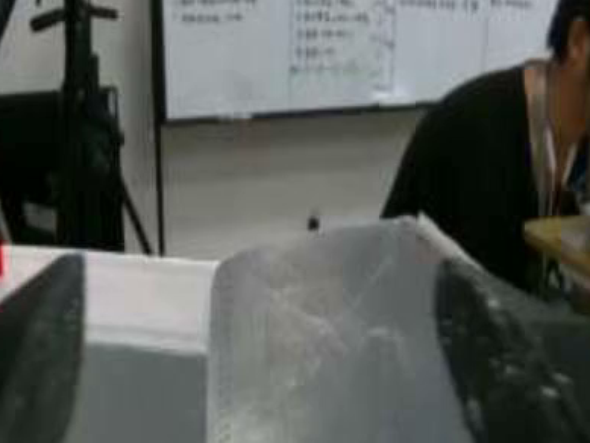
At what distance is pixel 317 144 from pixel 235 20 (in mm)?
500

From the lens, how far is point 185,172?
2605 millimetres

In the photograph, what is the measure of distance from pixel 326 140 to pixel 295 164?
0.13 metres

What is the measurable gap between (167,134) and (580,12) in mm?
1492

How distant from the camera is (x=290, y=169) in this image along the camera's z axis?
8.872 feet

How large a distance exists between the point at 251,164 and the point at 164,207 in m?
0.33

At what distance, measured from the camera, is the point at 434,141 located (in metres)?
1.60

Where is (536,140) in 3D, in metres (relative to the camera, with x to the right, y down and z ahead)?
(0.460, -0.115, 1.516)

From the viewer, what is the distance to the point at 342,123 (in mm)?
2708

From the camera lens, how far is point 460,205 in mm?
1558

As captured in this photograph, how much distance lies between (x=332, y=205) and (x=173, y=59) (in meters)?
0.76

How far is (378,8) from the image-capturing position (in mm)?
2503

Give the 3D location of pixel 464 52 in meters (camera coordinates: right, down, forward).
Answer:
(0.558, -0.422, 2.610)

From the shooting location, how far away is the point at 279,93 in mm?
2463

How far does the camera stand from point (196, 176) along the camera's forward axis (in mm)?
2621

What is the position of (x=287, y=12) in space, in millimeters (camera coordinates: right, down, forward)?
(-34, -498, 2425)

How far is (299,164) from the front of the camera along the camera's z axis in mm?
2706
